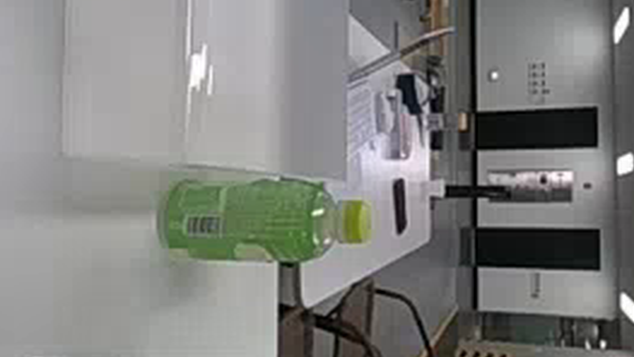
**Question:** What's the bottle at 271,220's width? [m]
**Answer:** 0.055

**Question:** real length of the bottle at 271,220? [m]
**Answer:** 0.153

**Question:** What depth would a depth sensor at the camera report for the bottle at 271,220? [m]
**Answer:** 0.362

